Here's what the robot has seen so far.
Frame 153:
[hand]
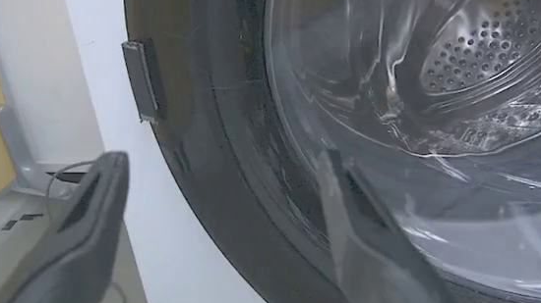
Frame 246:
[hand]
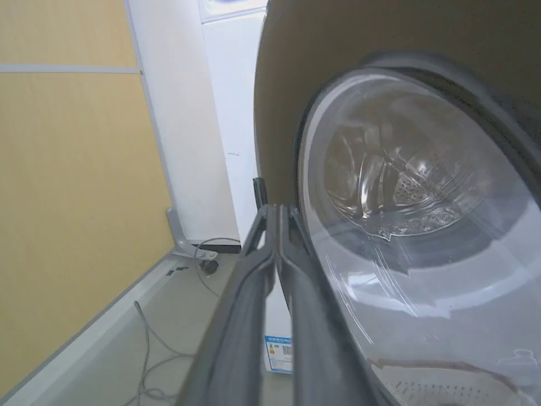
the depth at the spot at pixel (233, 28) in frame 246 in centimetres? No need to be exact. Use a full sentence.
The distance between the lens and the spot at pixel (233, 28) in frame 246 is 38 centimeters.

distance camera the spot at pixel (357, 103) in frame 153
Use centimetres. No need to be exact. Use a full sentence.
The scene depth at the spot at pixel (357, 103) in frame 153 is 39 centimeters.

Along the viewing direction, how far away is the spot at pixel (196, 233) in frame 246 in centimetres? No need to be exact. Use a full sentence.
The camera sees the spot at pixel (196, 233) in frame 246 at a depth of 120 centimeters.

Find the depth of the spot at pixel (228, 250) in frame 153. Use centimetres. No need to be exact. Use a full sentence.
In camera coordinates, the spot at pixel (228, 250) in frame 153 has a depth of 40 centimeters.

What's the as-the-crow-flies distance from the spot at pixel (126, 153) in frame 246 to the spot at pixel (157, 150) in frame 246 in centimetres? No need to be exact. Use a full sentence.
The real-world distance between the spot at pixel (126, 153) in frame 246 and the spot at pixel (157, 150) in frame 246 is approximately 14 centimeters.

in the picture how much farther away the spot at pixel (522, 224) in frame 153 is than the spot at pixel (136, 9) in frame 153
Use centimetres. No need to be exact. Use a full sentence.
Subtracting the depth of the spot at pixel (136, 9) in frame 153 from that of the spot at pixel (522, 224) in frame 153 gives 9 centimeters.

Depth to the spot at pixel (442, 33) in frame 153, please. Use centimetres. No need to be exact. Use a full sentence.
The camera sees the spot at pixel (442, 33) in frame 153 at a depth of 36 centimeters.

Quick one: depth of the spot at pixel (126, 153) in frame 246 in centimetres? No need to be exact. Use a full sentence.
Judging by eye, the spot at pixel (126, 153) in frame 246 is 93 centimeters from the camera.

